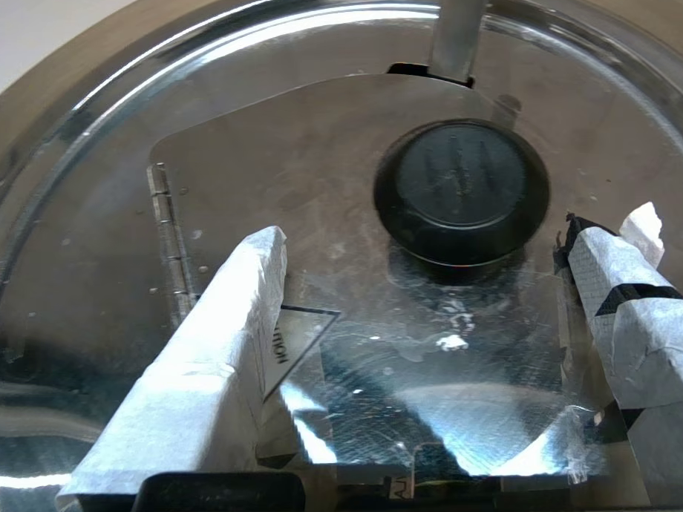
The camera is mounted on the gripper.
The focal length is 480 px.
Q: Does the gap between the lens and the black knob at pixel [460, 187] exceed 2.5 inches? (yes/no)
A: Yes.
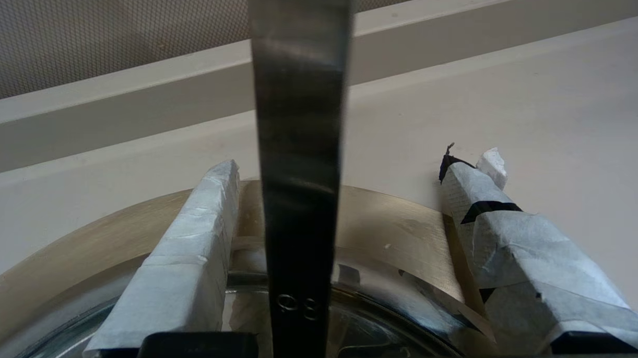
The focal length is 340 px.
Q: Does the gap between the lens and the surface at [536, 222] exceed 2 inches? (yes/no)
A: Yes.
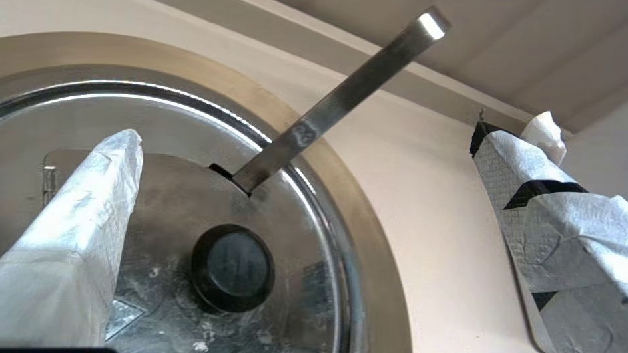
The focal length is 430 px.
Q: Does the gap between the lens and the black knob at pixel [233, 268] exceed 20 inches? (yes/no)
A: No.
